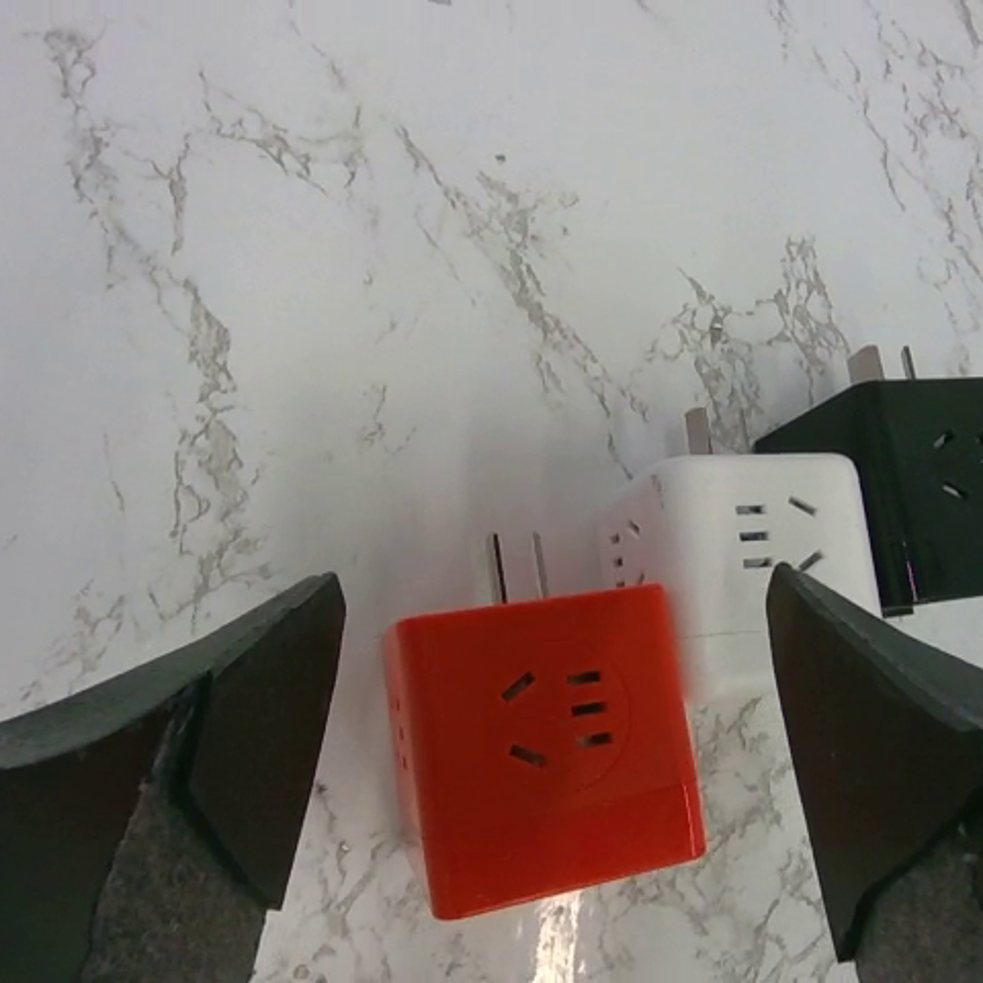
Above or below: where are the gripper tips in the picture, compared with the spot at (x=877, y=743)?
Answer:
The gripper tips appear above the spot at (x=877, y=743) in the picture.
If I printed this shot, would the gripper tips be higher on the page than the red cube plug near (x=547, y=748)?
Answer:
Yes.
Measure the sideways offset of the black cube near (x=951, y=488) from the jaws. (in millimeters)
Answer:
Around 102 millimeters to the right.
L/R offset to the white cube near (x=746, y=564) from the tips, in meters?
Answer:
For the white cube near (x=746, y=564): 0.044 meters to the right.
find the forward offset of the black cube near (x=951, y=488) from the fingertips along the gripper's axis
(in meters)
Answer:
About 0.051 meters, forward only.
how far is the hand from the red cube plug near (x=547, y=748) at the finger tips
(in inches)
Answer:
I'd put it at 1.4 inches.
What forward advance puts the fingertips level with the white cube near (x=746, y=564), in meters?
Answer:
Estimated 0.025 meters.
